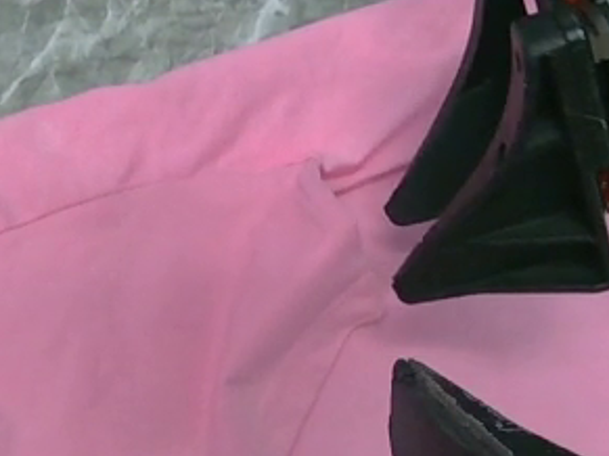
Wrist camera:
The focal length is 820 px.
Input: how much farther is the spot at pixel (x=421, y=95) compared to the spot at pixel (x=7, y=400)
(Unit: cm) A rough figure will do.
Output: 12 cm
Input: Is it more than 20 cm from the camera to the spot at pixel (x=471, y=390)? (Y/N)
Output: Y
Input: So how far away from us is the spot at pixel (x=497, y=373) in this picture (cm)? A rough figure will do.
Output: 39 cm
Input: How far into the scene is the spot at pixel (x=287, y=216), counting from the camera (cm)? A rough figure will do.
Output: 38 cm
